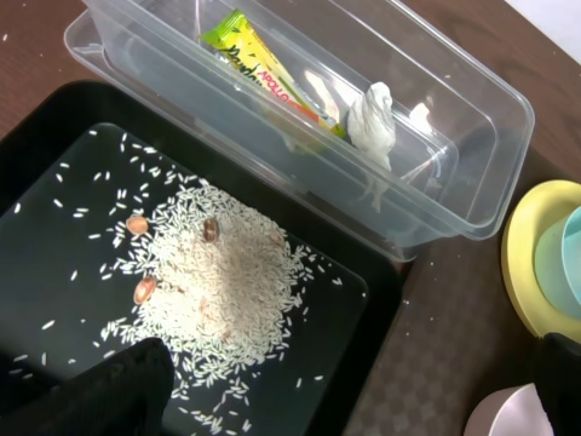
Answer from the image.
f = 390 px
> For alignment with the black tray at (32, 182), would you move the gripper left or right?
left
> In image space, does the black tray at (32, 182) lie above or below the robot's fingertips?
above
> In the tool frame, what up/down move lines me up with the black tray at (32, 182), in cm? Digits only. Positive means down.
2.0
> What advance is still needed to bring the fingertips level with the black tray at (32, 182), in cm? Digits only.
17.4
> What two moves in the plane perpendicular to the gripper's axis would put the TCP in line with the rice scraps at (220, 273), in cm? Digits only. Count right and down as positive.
(-9.4, 9.0)
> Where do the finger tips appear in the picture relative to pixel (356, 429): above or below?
above
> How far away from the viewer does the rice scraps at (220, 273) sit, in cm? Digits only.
28.7
